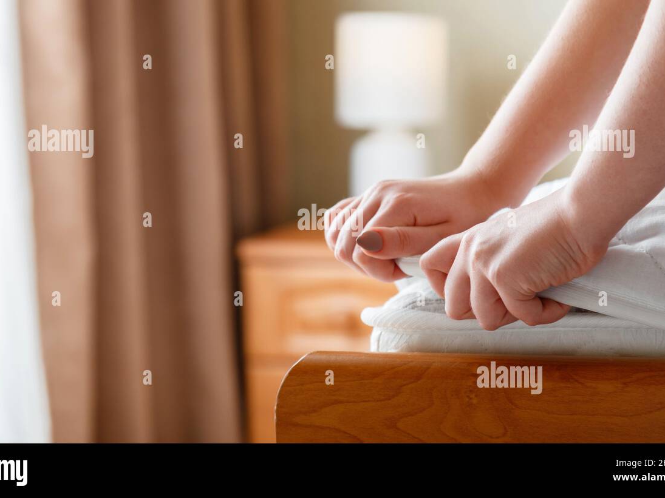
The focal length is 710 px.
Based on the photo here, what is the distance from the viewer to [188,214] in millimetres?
1775

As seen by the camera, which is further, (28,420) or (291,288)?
(291,288)

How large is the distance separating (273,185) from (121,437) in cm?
88

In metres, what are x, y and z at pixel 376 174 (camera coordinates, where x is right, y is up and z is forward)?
(0.12, 0.20, 1.89)

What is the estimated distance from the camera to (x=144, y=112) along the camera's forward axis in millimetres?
1700

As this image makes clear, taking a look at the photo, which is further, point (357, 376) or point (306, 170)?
point (306, 170)

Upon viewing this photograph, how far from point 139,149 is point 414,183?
1154 mm

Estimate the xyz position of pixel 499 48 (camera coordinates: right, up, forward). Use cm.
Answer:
(49, 59, 208)

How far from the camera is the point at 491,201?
66 centimetres

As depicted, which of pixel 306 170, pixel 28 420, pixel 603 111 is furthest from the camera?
pixel 306 170

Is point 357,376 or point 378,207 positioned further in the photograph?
point 378,207

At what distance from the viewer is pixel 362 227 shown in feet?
2.04

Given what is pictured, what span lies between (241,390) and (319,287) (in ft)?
1.40

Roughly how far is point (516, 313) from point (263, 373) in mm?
1332

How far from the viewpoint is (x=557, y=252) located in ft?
1.56

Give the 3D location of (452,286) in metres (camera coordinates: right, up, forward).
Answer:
(0.09, -0.03, 0.51)

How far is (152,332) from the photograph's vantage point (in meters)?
1.73

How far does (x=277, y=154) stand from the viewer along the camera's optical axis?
214cm

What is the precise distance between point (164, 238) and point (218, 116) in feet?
1.10

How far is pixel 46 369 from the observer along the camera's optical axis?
4.53 ft

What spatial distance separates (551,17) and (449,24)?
0.29 meters

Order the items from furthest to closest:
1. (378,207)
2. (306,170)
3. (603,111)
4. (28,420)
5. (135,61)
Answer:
(306,170) > (135,61) > (28,420) > (378,207) > (603,111)

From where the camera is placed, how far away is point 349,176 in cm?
219
